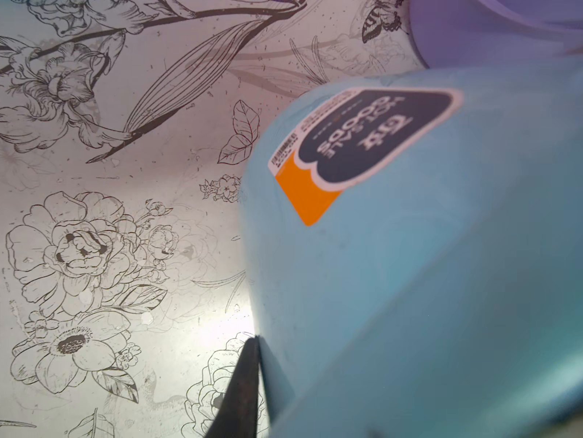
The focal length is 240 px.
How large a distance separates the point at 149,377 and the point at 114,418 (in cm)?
4.6

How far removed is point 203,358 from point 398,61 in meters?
0.39

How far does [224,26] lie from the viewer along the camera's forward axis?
0.795 feet

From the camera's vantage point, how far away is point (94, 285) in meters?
0.22

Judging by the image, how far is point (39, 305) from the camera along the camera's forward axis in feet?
0.67

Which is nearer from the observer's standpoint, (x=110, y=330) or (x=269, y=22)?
(x=110, y=330)

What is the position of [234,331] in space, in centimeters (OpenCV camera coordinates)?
(-6.2, 11.3, 26.0)

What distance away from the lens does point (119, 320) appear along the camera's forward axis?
22.5 cm

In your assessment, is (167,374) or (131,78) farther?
(167,374)

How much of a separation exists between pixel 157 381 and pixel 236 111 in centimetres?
26.9

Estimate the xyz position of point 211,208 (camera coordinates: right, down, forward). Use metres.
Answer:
(-0.083, -0.010, 0.247)

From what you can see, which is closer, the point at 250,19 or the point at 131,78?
the point at 131,78

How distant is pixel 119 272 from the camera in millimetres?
223

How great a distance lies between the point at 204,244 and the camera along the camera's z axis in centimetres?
24.6

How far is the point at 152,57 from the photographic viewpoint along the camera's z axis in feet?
0.73

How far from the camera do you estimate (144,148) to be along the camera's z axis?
0.738 ft

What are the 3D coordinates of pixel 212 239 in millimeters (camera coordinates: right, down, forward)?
(-83, 19, 248)

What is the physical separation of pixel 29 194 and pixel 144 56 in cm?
15.6

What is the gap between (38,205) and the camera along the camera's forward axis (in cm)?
20.0

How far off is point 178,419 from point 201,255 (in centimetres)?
15.9

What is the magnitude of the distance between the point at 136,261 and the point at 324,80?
26.9 centimetres
